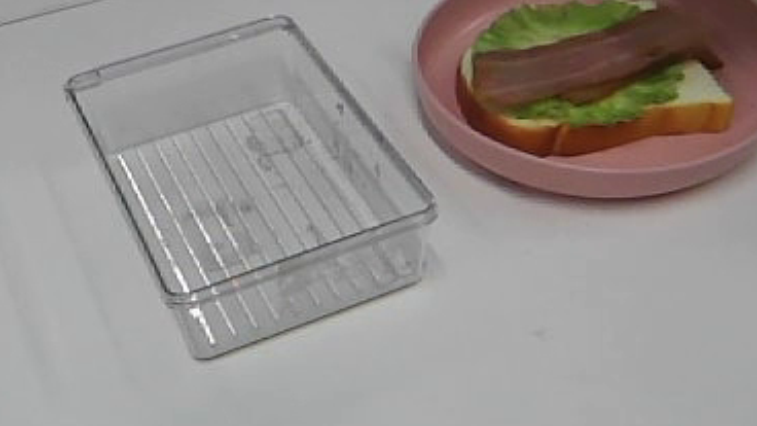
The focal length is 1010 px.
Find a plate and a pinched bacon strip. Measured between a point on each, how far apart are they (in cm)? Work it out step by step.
Plate: at (653, 165), depth ≈ 54.2 cm
Pinched bacon strip: at (583, 66), depth ≈ 55.7 cm
Gap across the image ≈ 6.6 cm
Depth gap = 55.7 - 54.2 = 1.5 cm
Total distance = √(gap across the image² + depth gap²) = √(6.6² + 1.5²) = 6.8 cm
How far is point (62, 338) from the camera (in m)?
0.490
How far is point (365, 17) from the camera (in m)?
0.664
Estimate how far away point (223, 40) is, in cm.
57.0
